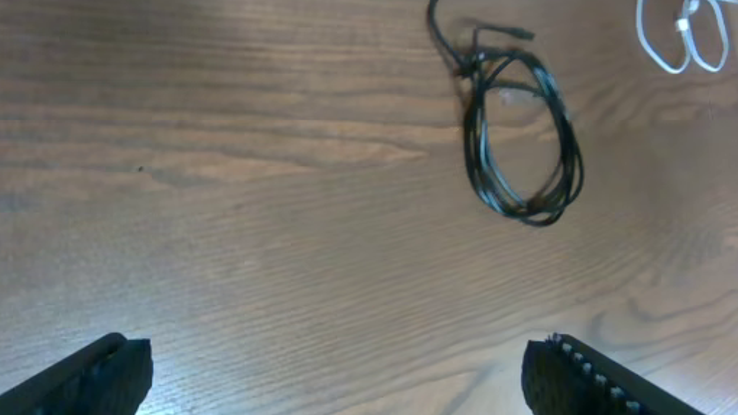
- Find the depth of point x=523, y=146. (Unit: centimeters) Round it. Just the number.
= 45
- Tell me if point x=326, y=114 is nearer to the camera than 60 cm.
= Yes.
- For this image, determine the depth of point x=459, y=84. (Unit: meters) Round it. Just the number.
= 0.41
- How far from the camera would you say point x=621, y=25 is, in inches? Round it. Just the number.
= 22
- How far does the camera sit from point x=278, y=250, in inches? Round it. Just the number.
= 12
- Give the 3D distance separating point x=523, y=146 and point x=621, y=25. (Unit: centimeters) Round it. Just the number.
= 25
